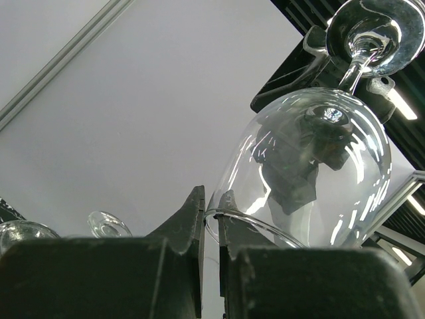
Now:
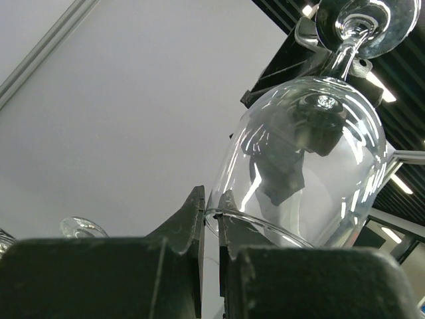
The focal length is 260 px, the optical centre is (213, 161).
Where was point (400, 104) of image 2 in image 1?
[421, 123]
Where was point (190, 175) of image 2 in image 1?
[205, 179]
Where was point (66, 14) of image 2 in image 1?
[98, 16]
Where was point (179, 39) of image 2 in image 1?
[204, 45]
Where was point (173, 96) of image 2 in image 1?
[194, 100]
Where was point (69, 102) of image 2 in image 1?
[93, 100]
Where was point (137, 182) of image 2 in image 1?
[152, 182]
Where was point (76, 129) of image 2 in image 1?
[97, 126]
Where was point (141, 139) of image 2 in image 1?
[160, 140]
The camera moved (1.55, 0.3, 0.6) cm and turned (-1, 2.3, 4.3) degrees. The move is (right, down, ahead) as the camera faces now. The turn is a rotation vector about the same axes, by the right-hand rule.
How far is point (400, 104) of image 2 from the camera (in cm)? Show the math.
In image 1: (421, 123)
Lens distortion: small
Without the rotation = (421, 123) rotated by (1, -2.3, -4.3) degrees = (402, 105)
Shift in x = 402 - 400 = 2 px, too small to triangulate
Depth: about 213.9 cm
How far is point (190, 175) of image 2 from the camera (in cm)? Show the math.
In image 1: (205, 179)
Lens distortion: small
Without the rotation = (205, 179) rotated by (1, -2.3, -4.3) degrees = (196, 175)
Shift in x = 196 - 190 = 6 px, too small to triangulate
Depth: about 80.0 cm
